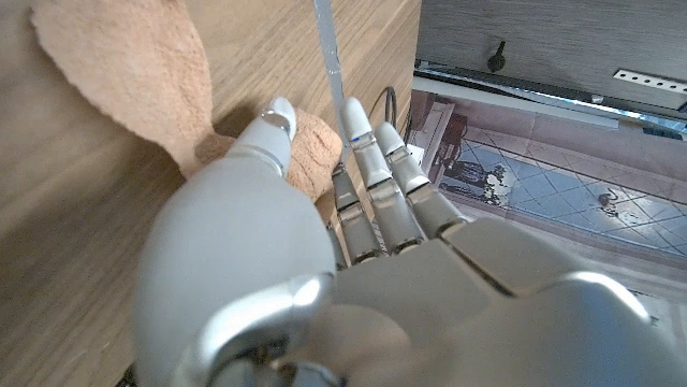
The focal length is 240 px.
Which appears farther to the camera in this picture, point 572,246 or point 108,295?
point 572,246

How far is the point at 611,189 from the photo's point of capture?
1.533 feet

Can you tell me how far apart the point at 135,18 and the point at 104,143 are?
0.146 feet

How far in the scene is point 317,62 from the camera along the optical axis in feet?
0.60

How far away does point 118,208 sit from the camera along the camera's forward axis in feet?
0.33

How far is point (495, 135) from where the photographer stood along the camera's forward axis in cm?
54.0

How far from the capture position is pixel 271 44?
0.465ft

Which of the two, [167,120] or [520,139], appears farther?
[520,139]

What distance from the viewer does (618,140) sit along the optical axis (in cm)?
47.4

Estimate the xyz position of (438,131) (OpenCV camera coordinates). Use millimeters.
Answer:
(242, -151, 579)

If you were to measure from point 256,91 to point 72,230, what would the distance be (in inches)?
4.01

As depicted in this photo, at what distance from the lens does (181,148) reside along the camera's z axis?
3.88 inches

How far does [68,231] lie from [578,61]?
6.134 ft

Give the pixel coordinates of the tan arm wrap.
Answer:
(129, 65)

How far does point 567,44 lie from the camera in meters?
1.20

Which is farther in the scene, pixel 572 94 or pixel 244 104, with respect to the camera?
pixel 572 94

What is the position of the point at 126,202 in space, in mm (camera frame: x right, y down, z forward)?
(-92, 1, 103)

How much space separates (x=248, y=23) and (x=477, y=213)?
0.52 m
